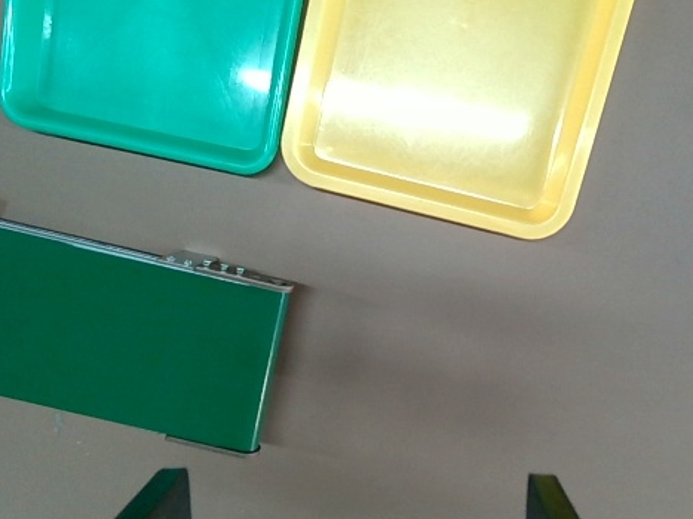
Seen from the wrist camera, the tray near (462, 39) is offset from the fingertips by 69 mm to the right.
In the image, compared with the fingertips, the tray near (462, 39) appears higher.
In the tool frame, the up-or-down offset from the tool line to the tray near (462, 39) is 231 mm up.
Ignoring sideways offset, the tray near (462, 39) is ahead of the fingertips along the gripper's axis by 375 mm.
